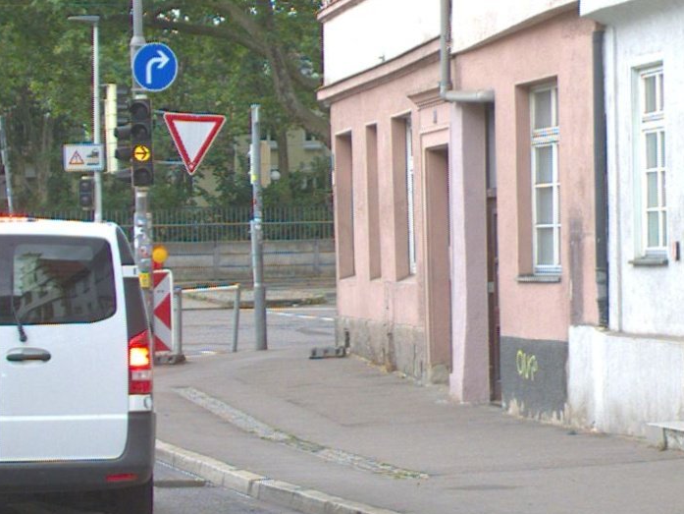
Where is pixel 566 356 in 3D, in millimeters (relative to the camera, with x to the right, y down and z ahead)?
(2074, 910, 30922)

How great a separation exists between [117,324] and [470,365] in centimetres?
1750

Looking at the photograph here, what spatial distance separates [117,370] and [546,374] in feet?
43.5

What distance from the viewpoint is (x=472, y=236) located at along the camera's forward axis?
3614 centimetres

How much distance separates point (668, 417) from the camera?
89.0ft

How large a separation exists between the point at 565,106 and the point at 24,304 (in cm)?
1362

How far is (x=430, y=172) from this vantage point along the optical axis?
127ft

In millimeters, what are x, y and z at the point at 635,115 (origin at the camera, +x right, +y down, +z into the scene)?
(2501, -1197, 28598)

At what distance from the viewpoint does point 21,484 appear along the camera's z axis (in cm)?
1873

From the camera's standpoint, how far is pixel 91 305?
837 inches

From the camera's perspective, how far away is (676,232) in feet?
91.6

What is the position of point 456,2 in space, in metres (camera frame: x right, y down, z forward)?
(1.23, -2.69, 35.94)

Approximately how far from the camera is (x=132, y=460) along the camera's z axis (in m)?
18.9

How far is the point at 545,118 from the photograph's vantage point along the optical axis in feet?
104

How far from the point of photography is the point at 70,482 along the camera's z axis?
18.8 m
